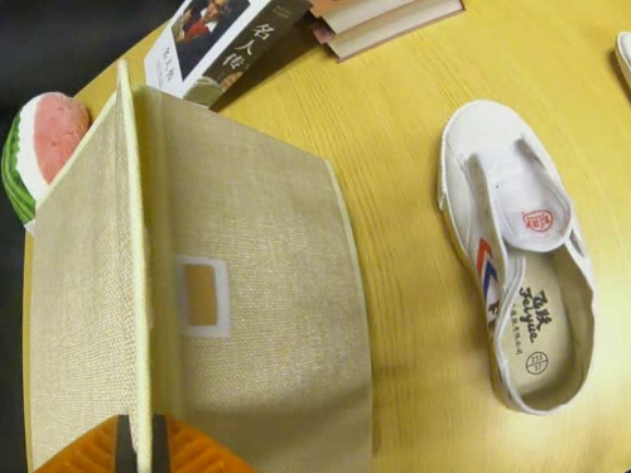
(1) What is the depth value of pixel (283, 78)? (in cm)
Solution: 45.7 cm
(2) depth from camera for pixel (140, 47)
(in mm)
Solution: 621 mm
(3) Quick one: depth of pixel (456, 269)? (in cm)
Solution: 33.0 cm
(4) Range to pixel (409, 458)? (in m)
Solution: 0.304 m
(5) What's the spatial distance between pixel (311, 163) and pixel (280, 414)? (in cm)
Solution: 20.6 cm
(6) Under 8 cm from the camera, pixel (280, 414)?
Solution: nope
